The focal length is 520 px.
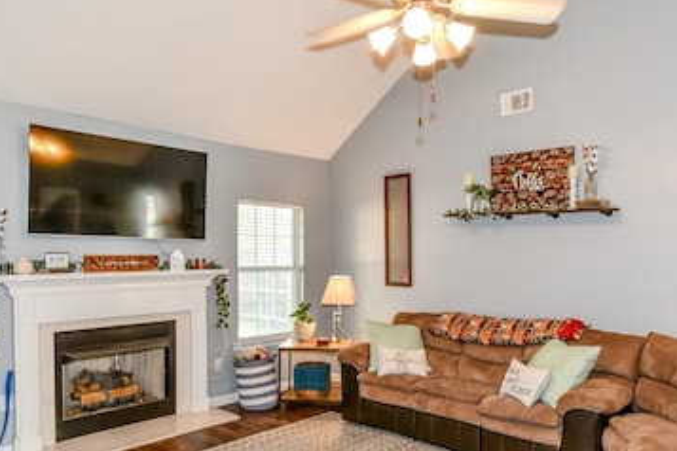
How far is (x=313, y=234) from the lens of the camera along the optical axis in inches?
245

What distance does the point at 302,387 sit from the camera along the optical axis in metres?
5.35

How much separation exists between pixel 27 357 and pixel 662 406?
179 inches

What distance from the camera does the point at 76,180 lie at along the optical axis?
4414 mm

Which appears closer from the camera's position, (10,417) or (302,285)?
(10,417)

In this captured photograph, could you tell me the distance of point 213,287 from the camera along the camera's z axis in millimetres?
5339

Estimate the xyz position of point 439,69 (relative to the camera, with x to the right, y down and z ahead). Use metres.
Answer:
(1.02, -1.55, 5.22)

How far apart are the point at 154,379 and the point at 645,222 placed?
4.46m

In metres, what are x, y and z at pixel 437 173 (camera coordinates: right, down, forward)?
(1.01, -0.51, 5.24)

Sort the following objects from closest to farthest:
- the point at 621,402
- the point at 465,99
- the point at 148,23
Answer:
the point at 621,402 → the point at 148,23 → the point at 465,99

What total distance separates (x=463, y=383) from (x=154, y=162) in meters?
3.31

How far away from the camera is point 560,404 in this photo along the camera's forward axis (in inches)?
132

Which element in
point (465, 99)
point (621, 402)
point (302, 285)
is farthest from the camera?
point (302, 285)

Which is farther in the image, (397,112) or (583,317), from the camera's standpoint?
(397,112)

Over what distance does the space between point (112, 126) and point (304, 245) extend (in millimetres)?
2334

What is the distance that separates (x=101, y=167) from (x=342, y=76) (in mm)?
2345

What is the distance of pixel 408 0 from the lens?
7.68 ft

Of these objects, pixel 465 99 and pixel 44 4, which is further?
pixel 465 99

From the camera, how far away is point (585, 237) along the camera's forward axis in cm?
413

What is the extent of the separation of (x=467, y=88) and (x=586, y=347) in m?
2.68

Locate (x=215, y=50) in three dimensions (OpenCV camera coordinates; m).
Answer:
(-0.98, -1.42, 4.46)

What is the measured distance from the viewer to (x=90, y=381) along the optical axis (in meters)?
4.71

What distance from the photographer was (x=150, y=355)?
4.99m
